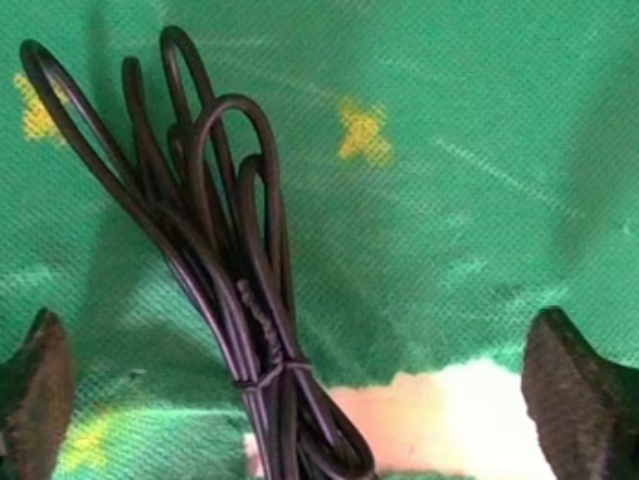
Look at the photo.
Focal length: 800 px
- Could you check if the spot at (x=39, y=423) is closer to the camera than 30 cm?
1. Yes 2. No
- 1. Yes
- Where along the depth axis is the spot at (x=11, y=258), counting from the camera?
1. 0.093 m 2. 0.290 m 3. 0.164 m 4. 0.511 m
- 3. 0.164 m
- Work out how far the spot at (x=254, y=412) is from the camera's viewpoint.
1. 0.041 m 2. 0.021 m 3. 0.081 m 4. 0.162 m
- 4. 0.162 m
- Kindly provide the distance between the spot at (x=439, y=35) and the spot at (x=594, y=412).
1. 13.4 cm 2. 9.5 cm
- 2. 9.5 cm
